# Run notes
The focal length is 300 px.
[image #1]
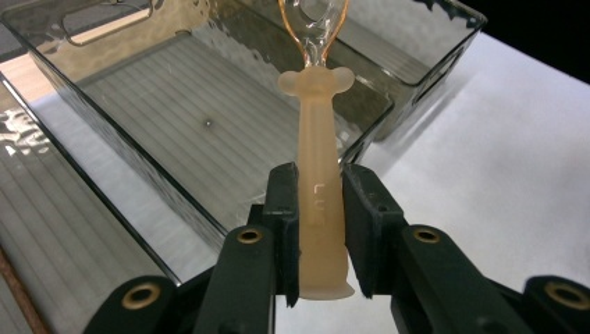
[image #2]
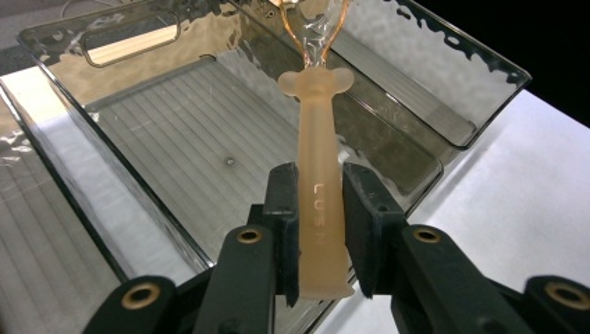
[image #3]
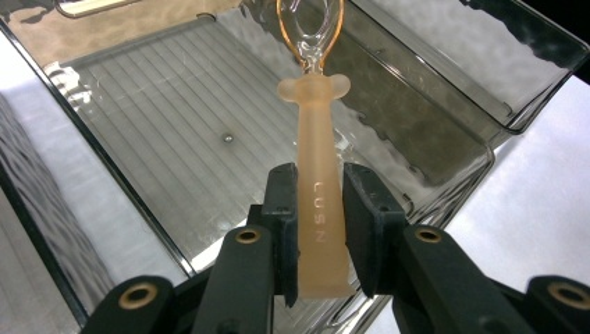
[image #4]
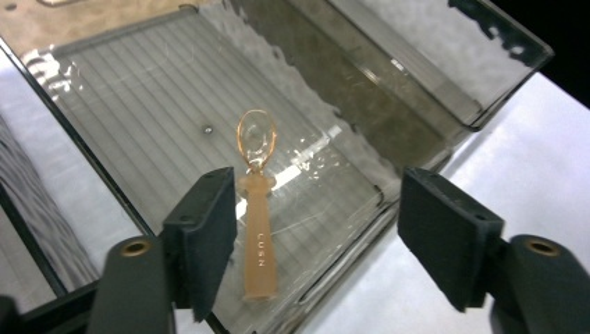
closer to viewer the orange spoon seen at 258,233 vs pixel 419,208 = pixel 419,208
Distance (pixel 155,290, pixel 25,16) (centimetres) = 25
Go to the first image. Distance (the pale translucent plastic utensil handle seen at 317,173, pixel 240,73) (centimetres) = 27
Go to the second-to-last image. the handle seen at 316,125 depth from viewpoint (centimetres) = 9
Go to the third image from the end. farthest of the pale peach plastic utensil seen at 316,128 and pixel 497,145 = pixel 497,145
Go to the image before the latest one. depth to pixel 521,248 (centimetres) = 22
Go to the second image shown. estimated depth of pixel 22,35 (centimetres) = 20
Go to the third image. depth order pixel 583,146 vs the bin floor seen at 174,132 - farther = pixel 583,146
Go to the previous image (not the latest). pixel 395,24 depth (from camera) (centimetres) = 34
